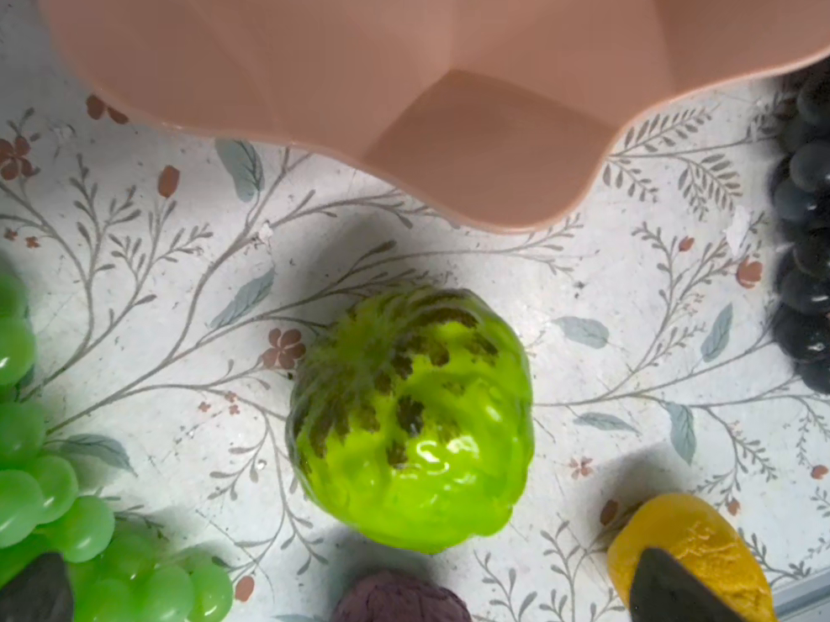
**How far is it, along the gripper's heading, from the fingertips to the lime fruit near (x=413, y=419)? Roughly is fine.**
5 centimetres or so.

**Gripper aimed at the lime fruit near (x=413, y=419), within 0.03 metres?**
Yes.

